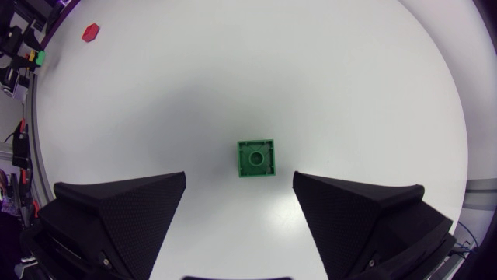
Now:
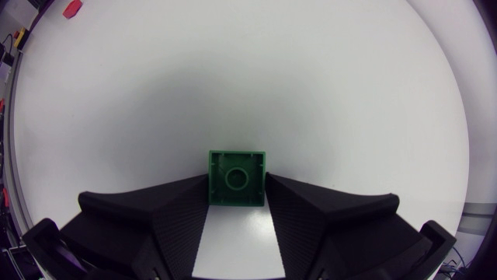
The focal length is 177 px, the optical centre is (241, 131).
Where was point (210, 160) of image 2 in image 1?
[238, 148]
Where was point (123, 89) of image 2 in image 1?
[164, 103]
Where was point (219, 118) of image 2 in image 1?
[242, 119]
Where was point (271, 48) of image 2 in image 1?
[274, 65]
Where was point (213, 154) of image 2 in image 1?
[239, 143]
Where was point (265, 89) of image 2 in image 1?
[272, 96]
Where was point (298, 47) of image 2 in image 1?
[294, 61]
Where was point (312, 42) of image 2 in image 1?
[304, 55]
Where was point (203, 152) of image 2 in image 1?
[233, 143]
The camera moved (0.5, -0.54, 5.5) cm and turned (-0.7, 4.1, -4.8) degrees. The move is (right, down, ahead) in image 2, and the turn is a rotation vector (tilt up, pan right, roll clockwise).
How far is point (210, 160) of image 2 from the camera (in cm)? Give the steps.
In image 1: (238, 148)
Lens distortion: small
With the camera's turn undone = (238, 148) rotated by (0.7, -4.1, 4.8) degrees = (224, 145)
Disparity in y = 145 - 160 = -15 px
Pixels from centre = 145 - 131 = 14 px
Depth = (focal length · move down - pixels from centre · move ahead) / disparity = (177 · (-0.54) - 14 · 5.5) / (-15) = (-95.58 - 77) / (-15) = -172.58 / (-15) = 11.5 cm
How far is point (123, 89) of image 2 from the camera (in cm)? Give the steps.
In image 1: (164, 103)
Lens distortion: too large to triangulate
Depth by eye ≈ 12.9 cm
